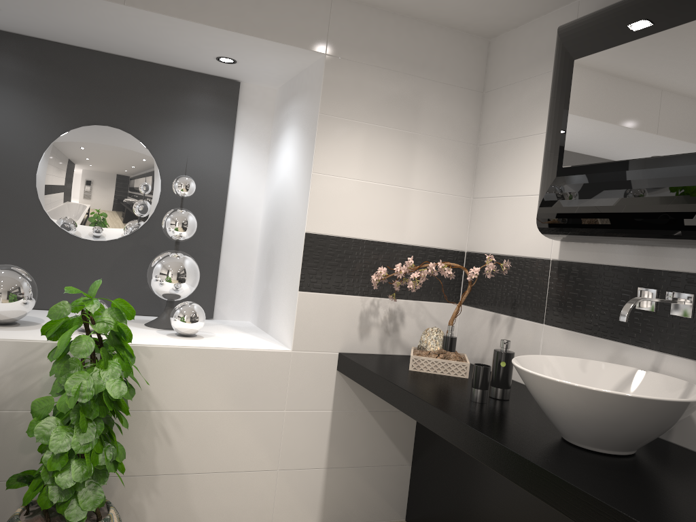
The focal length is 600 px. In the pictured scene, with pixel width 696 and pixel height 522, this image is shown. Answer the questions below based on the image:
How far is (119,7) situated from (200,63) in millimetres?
729

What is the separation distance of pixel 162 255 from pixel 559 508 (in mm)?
2203

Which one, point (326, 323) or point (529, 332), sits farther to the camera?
point (326, 323)

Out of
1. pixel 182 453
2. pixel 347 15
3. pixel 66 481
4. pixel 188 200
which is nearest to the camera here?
pixel 66 481

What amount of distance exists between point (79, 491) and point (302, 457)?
3.38ft

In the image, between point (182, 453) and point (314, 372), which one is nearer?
point (182, 453)

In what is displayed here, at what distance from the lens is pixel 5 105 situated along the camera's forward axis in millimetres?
3048

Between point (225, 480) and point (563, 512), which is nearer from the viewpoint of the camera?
point (563, 512)

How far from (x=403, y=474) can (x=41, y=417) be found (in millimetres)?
1737

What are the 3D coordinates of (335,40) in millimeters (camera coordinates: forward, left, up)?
(2844, 59, 948)

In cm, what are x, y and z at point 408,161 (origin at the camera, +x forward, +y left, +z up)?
(302, -30, 40)

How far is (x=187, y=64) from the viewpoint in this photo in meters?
3.27

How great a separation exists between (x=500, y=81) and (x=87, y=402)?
7.78 feet

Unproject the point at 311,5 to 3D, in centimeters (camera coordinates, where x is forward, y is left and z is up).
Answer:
(279, 17, 109)

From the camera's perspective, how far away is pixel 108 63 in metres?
3.22

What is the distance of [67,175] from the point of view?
123 inches

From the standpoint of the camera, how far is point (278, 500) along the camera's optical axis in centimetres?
282

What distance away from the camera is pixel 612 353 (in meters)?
2.22

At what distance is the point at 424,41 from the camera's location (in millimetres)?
3025

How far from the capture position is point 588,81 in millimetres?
2121

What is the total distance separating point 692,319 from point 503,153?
1.28 meters

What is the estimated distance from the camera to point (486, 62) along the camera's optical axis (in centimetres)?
317

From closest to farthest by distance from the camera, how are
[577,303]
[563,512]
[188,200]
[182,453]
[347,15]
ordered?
1. [563,512]
2. [577,303]
3. [182,453]
4. [347,15]
5. [188,200]
